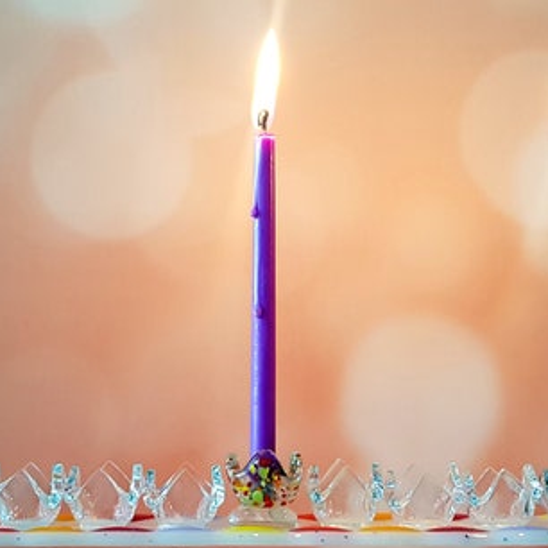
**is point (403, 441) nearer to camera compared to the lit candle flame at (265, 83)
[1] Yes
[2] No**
2

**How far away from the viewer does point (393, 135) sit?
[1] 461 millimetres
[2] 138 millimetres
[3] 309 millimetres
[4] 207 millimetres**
1

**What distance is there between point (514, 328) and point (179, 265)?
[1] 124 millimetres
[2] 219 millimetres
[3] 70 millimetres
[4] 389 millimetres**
1

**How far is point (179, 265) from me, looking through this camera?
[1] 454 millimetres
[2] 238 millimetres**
1

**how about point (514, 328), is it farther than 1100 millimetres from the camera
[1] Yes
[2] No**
2

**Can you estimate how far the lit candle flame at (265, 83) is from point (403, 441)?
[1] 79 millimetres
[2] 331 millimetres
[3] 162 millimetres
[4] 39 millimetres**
3

